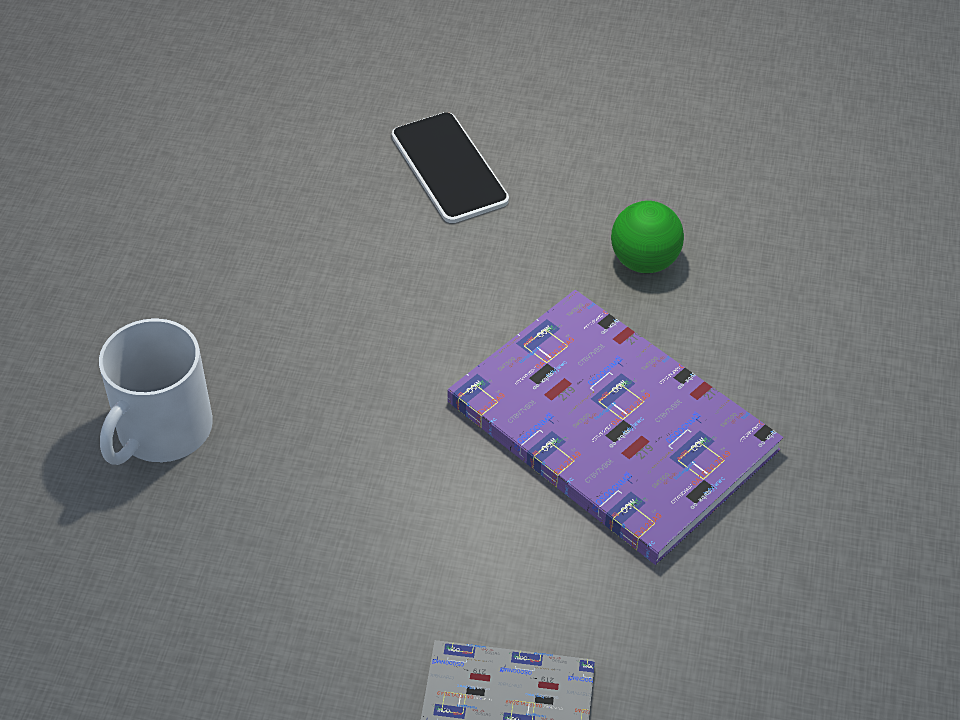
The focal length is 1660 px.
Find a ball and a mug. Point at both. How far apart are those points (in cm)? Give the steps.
Ball: pixel (647, 237), depth ≈ 149.6 cm
Mug: pixel (159, 413), depth ≈ 135.4 cm
Gap across the image ≈ 43.9 cm
Depth gap = 149.6 - 135.4 = 14.2 cm
Straight-line distance = √(gap across the image² + depth gap²) = √(43.9² + 14.2²) = 46.1 cm
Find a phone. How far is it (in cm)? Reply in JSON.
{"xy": [450, 167], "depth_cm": 162.2}
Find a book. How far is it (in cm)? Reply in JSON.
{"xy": [615, 424], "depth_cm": 141.0}
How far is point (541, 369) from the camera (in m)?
1.45
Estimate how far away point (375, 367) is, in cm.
147.2
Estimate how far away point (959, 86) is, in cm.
171.4
